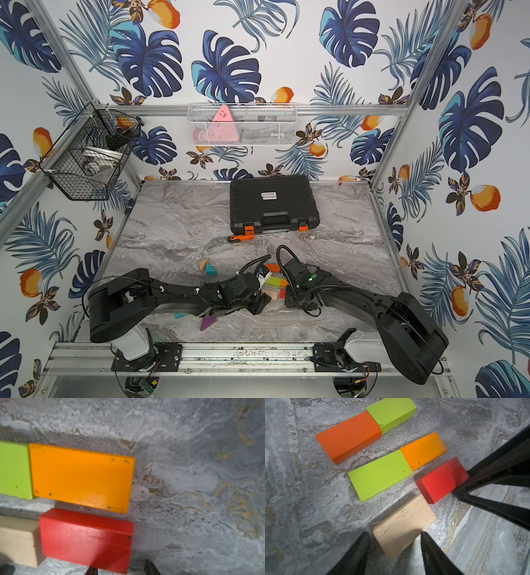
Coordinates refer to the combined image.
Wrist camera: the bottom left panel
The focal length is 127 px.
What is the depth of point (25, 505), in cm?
9.7
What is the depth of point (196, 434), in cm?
6.8
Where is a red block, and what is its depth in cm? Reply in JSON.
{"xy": [86, 540], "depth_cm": 8.1}
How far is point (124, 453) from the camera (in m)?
0.077
